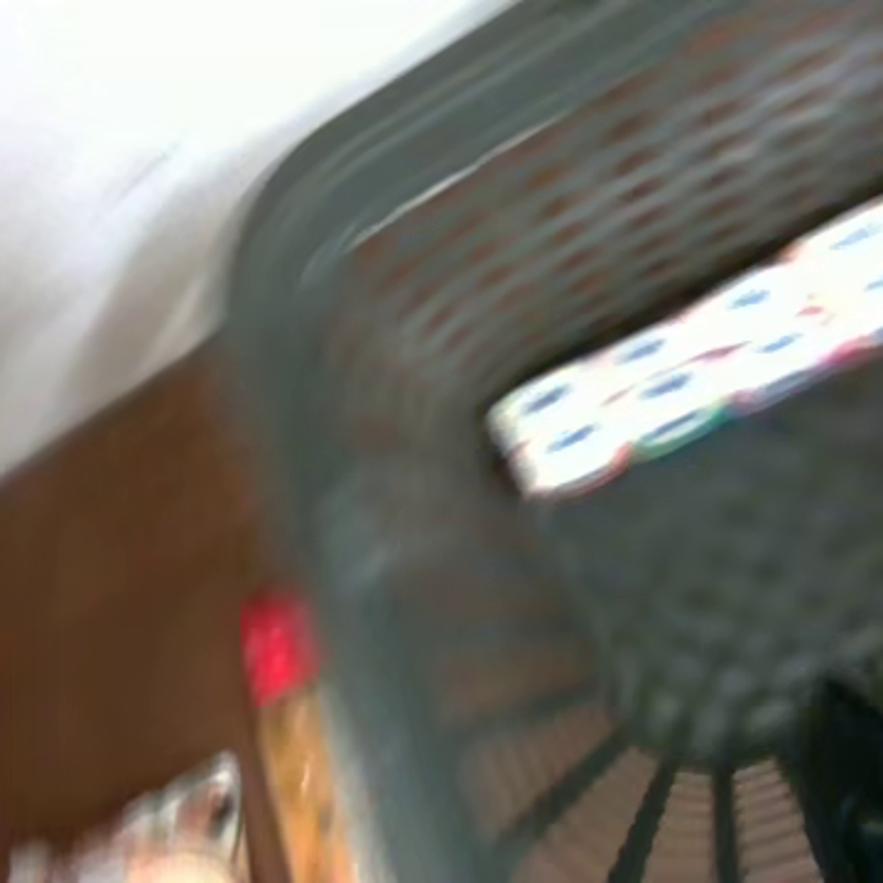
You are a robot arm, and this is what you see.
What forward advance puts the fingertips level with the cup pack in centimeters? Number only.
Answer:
31.6
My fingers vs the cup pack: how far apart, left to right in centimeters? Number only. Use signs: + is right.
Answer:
+19.5
